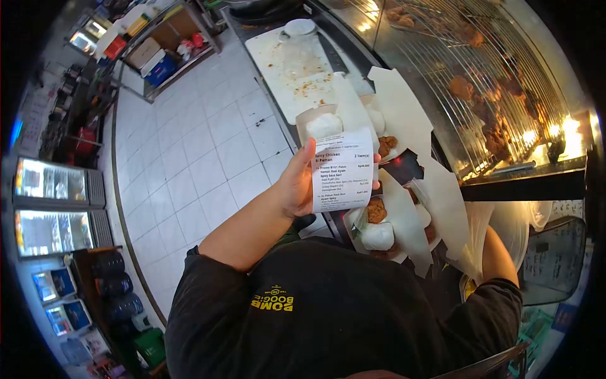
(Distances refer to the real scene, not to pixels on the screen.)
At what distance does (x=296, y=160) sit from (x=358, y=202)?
0.109 meters

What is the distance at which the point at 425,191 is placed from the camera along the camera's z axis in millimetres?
433

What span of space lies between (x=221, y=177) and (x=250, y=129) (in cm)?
41.8

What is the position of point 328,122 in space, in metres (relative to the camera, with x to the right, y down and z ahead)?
(0.064, -0.179, 0.462)

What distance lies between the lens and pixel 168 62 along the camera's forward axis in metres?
1.213

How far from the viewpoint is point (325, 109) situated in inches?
18.88

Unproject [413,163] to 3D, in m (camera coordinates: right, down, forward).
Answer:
(0.313, -0.086, 0.482)

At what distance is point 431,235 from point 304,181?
0.430 metres

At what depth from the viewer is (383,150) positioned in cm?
47.7

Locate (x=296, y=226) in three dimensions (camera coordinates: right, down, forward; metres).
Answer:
(-0.040, 0.192, 1.143)

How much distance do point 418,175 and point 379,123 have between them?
185 millimetres

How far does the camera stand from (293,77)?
526 mm

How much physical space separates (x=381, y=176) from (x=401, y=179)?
139 mm

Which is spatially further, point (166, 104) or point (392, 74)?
point (166, 104)

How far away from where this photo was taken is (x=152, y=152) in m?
1.457

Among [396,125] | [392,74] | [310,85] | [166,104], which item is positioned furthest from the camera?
[166,104]

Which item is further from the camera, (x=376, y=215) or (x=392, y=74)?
(x=376, y=215)

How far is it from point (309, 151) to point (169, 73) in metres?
2.162

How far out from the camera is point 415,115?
359 millimetres

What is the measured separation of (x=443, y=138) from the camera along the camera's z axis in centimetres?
36.9

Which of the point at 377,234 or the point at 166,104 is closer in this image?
the point at 377,234

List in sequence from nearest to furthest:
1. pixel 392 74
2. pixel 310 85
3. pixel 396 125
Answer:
pixel 392 74 → pixel 396 125 → pixel 310 85

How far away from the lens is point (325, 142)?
240mm
